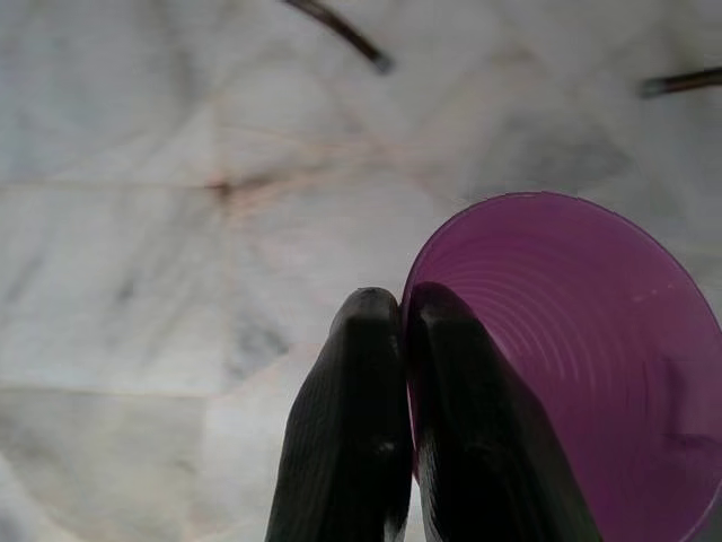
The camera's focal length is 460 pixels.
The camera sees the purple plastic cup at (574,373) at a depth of 0.127 metres.
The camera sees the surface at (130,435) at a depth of 0.755 metres.
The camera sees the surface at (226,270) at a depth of 0.751 metres.
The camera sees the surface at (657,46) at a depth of 0.789 metres.
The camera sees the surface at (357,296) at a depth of 0.088 metres.
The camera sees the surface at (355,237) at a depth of 0.747 metres.
